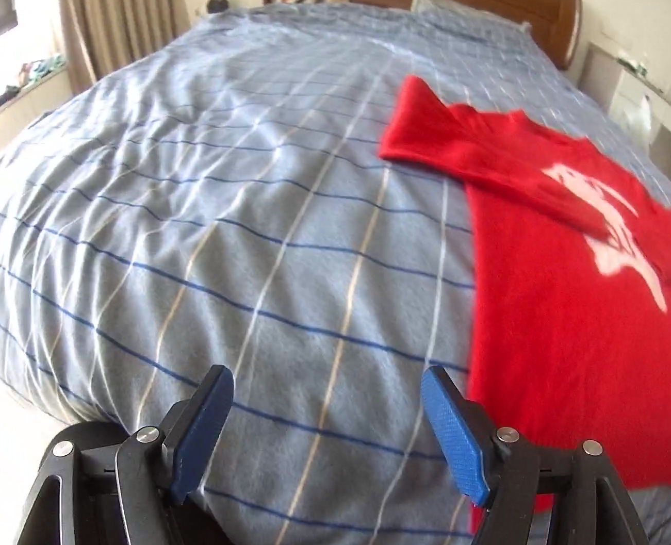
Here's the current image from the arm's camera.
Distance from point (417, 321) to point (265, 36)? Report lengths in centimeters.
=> 89.9 centimetres
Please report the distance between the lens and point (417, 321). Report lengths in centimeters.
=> 16.5 centimetres
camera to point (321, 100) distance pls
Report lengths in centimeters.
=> 34.2 centimetres
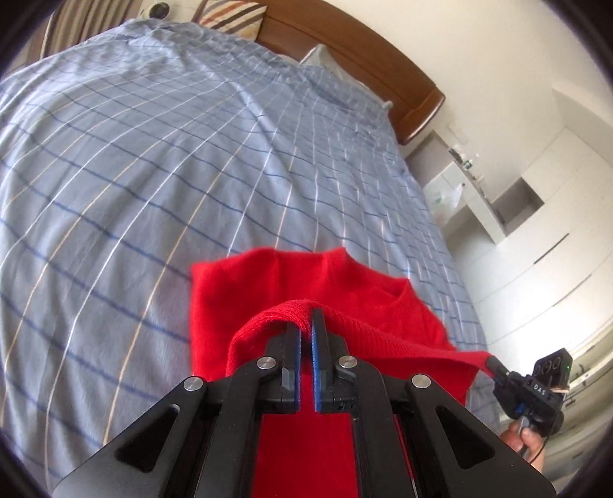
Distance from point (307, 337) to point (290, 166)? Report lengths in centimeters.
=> 32.7 centimetres
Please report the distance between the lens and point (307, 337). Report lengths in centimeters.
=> 10.5 centimetres
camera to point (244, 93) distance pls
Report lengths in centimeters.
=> 47.6 centimetres
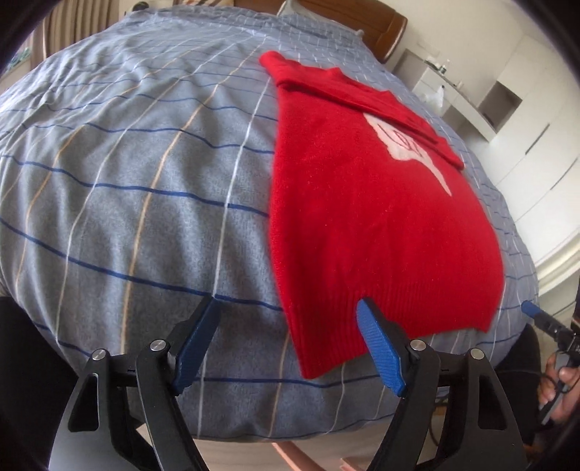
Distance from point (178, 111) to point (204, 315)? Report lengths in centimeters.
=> 15.7 centimetres
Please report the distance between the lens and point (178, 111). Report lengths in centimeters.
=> 14.4 centimetres
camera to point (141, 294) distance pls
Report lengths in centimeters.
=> 9.7 centimetres
